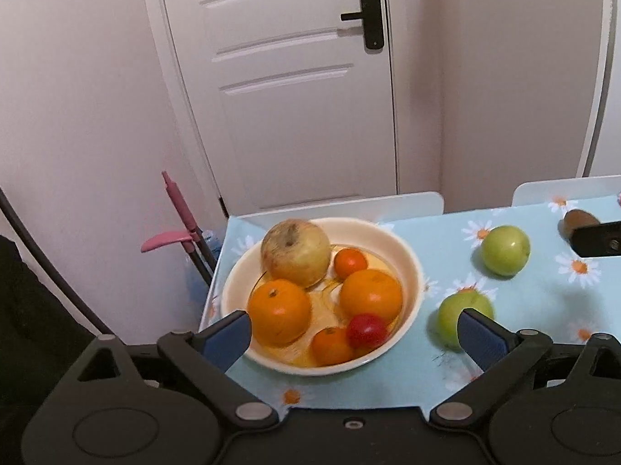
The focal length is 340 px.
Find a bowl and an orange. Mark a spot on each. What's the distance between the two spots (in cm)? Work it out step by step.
Bowl: pixel (387, 252), depth: about 37.1 cm
Orange: pixel (279, 308), depth: about 28.2 cm
Gap in the image plane: about 10.9 cm
Depth gap = 37.1 - 28.2 = 8.9 cm
Straight-line distance = sqrt(gap in the image plane^2 + depth gap^2) = sqrt(10.9^2 + 8.9^2) = 14.1 cm
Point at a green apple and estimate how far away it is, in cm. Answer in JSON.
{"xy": [506, 247], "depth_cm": 32.4}
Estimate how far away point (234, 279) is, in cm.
33.9
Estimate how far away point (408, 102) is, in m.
1.182
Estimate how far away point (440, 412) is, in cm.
6.1
